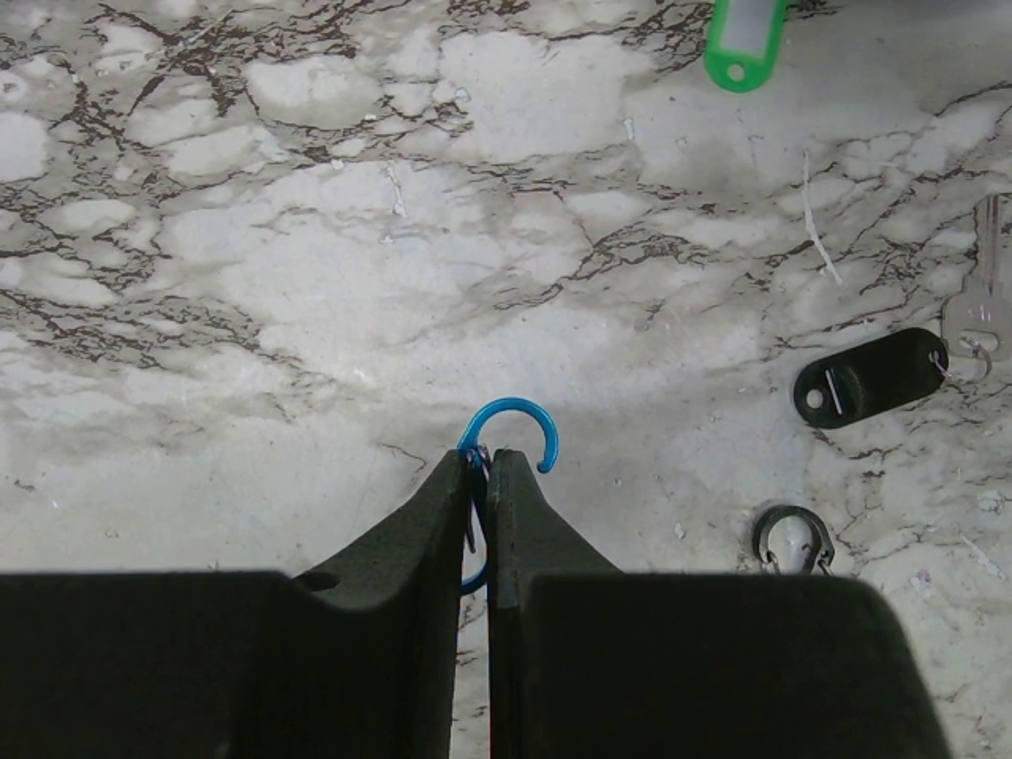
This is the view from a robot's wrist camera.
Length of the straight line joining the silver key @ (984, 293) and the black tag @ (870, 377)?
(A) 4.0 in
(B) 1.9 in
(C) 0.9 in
B
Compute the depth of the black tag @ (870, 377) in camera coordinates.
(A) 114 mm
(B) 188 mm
B
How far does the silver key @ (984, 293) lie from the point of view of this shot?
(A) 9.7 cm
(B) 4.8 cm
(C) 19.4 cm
C
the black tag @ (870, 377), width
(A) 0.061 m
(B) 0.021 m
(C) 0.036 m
B
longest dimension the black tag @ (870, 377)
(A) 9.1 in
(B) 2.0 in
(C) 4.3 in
B
